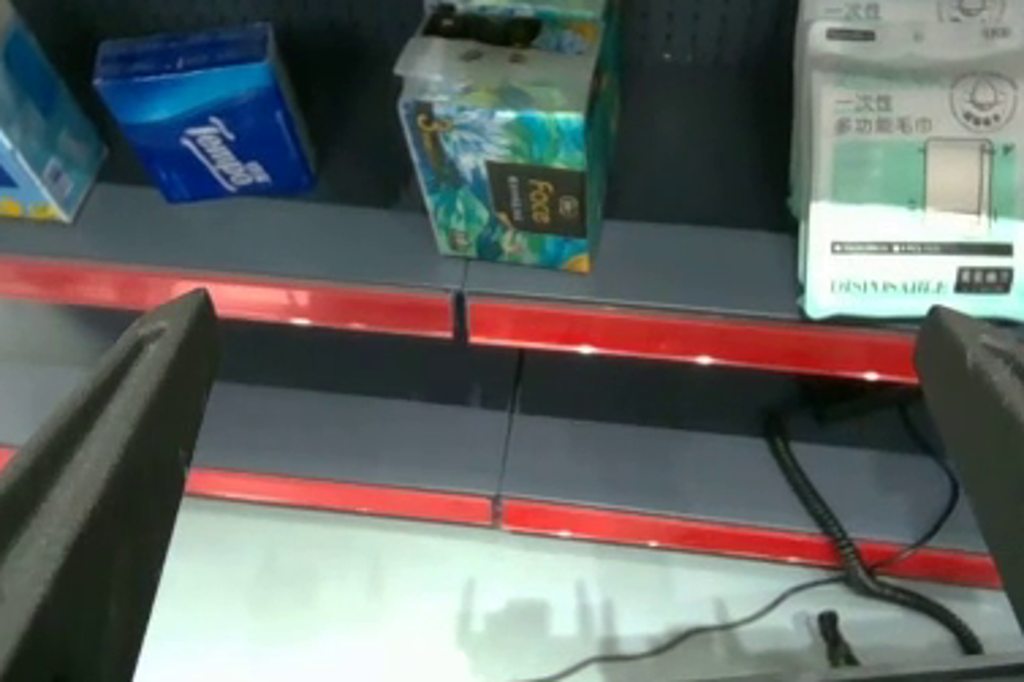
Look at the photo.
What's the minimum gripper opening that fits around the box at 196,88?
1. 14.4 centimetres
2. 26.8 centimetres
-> 1. 14.4 centimetres
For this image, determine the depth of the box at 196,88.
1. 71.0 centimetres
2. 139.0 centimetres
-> 1. 71.0 centimetres
